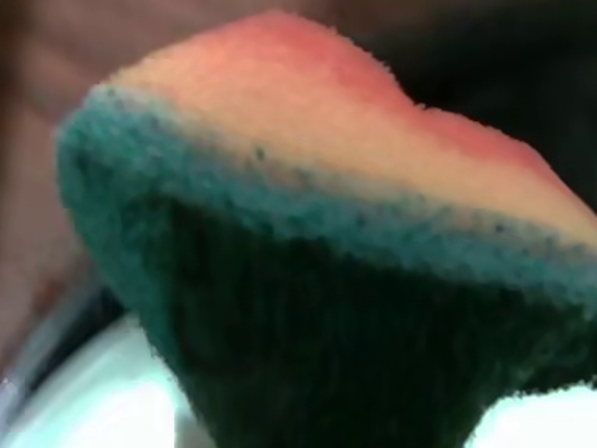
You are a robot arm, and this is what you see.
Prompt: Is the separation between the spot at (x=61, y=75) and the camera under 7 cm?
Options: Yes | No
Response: No

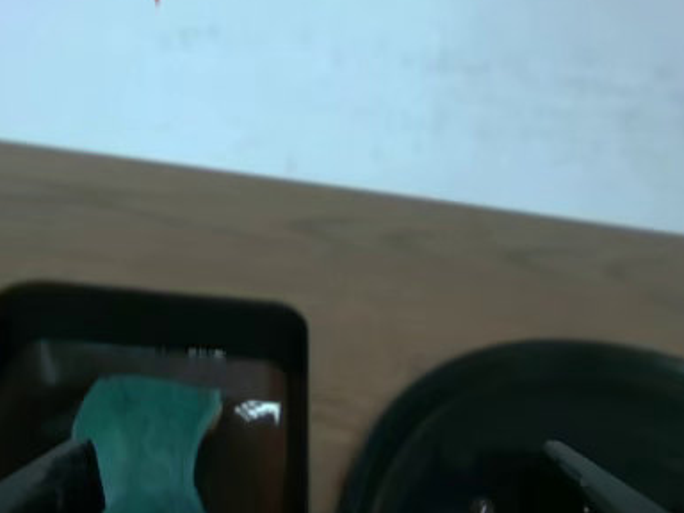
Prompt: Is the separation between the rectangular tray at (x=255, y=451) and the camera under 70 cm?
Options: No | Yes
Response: Yes

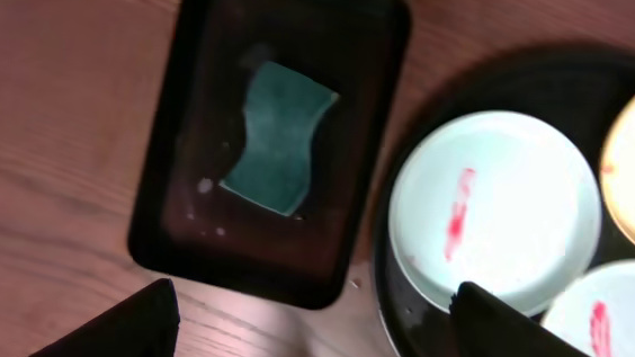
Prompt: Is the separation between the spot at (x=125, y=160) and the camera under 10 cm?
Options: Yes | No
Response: No

